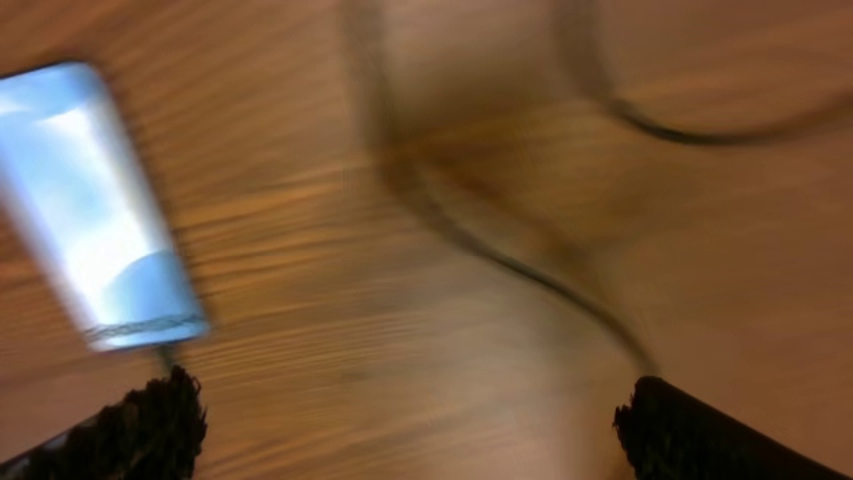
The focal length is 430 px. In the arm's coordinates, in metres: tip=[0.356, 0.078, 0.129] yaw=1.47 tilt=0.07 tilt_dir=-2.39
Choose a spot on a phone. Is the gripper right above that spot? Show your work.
Phone: pixel (75, 192)
Where the gripper would land: (439, 207)
Gap right in the image ≈ -0.193 m
Gap up in the image ≈ 0.006 m
Image right, in the arm's axes = (cos(yaw), sin(yaw)) = (cos(1.47), sin(1.47)) = (0.101, 0.995)
Image up, in the arm's axes = (-sin(yaw), cos(yaw)) = (-0.995, 0.101)
Move = gap right · image right + gap up · image up = -0.193 · (0.101, 0.995) + 0.006 · (-0.995, 0.101) = (-0.025, -0.191) m
Target = tip + move = (0.356, 0.078) + (-0.025, -0.191) = (0.331, -0.113) m
Distance to move = √((-0.025)² + (-0.191)²) = 0.193 m
Lined up (within 0.02 m)? 0.193 ≥ 0.02, so no
